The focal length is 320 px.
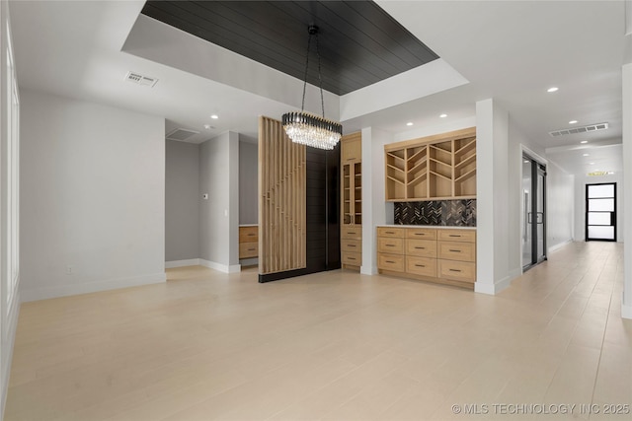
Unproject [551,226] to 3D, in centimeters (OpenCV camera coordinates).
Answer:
(672, 45, 915)

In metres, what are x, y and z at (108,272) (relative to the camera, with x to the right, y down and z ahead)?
(-3.20, 0.96, 4.93)

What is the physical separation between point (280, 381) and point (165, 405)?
0.73 meters

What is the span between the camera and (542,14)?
8.84 ft

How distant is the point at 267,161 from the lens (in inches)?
220

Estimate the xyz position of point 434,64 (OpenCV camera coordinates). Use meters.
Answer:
(1.62, -1.99, 4.38)

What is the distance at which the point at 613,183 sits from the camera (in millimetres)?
12438

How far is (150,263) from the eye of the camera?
17.6ft

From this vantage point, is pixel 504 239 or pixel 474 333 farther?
pixel 504 239

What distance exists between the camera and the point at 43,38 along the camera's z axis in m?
3.07

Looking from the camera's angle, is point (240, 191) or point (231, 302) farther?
point (240, 191)

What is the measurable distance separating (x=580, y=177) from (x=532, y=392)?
14.8 m

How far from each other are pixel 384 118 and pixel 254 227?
357 centimetres

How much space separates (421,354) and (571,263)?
6.67 m

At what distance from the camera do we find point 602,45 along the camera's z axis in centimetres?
315

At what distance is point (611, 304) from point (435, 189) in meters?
2.88

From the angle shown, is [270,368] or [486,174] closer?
[270,368]

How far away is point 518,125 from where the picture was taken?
5867mm

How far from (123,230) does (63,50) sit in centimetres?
270

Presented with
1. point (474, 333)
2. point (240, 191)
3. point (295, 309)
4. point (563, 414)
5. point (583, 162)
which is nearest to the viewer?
point (563, 414)

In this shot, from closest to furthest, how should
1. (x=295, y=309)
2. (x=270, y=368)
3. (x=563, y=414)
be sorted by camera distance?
(x=563, y=414)
(x=270, y=368)
(x=295, y=309)

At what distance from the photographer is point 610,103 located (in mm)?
4680

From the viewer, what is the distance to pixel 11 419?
72.6 inches
